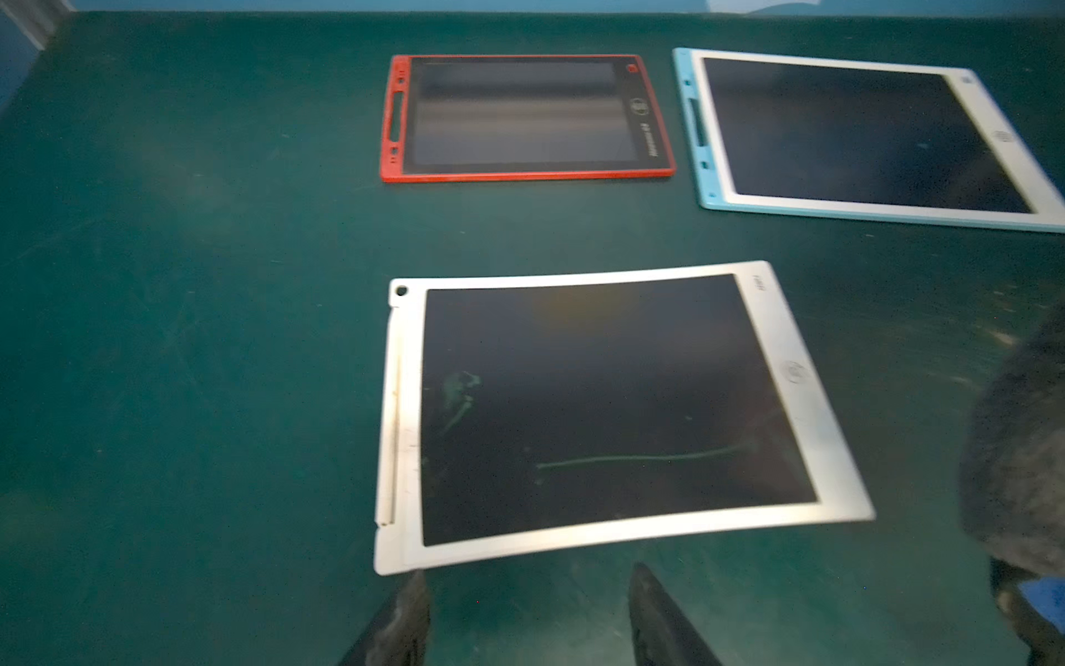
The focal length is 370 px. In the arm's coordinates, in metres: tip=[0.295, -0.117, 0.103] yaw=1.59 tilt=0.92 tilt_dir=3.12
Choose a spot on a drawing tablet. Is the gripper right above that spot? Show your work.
Drawing tablet: pixel (600, 403)
Going straight down, the gripper lands at: (515, 565)
Offset right in the image ≈ 0.047 m
Offset up in the image ≈ 0.076 m
Image right, in the arm's axes = (cos(yaw), sin(yaw)) = (cos(1.59), sin(1.59)) = (-0.019, 1.000)
Image up, in the arm's axes = (-sin(yaw), cos(yaw)) = (-1.000, -0.019)
Move = offset right × image right + offset up × image up = 0.047 × (-0.019, 1.000) + 0.076 × (-1.000, -0.019) = (-0.077, 0.046) m
New position = tip + move = (0.295, -0.117) + (-0.077, 0.046) = (0.218, -0.071) m
Distance to move = √((-0.077)² + 0.046²) = 0.090 m
Lined up (within 0.02 m)? 0.090 ≥ 0.02, so no
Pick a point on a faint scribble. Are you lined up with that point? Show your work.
Faint scribble: pixel (462, 393)
Going straight down, the gripper lands at: (515, 565)
Offset right in the image ≈ -0.030 m
Offset up in the image ≈ 0.081 m
Image right, in the arm's axes = (cos(yaw), sin(yaw)) = (cos(1.59), sin(1.59)) = (-0.019, 1.000)
Image up, in the arm's axes = (-sin(yaw), cos(yaw)) = (-1.000, -0.019)
Move = offset right × image right + offset up × image up = -0.030 × (-0.019, 1.000) + 0.081 × (-1.000, -0.019) = (-0.080, -0.032) m
New position = tip + move = (0.295, -0.117) + (-0.080, -0.032) = (0.215, -0.149) m
Distance to move = √((-0.080)² + (-0.032)²) = 0.086 m
Lined up (within 0.02 m)? 0.086 ≥ 0.02, so no
